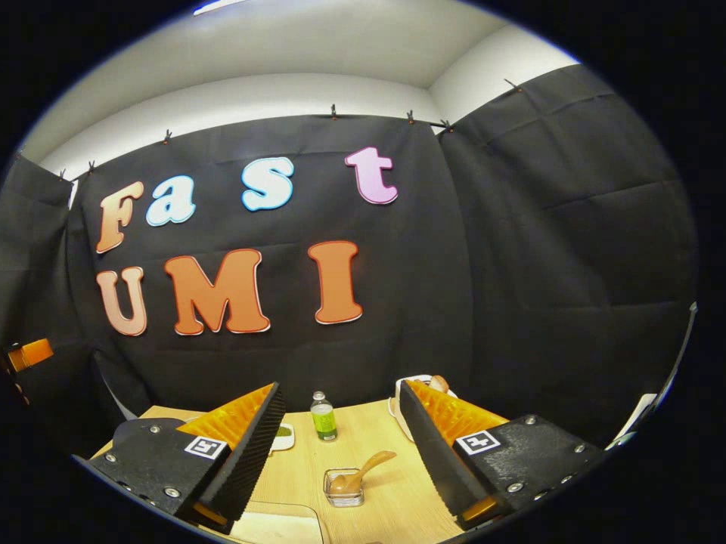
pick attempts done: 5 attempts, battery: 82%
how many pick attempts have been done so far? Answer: 5 attempts
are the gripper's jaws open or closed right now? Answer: open
Of the green bottle near column 324, row 417 and pixel column 152, row 322, which lies nearer to the camera? Answer: The green bottle near column 324, row 417
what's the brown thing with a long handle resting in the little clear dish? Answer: a wooden spoon
How far is pixel column 422, row 232 from me, looking through this camera? Answer: 0.89 m
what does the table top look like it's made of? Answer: it looks like light-coloured wood.
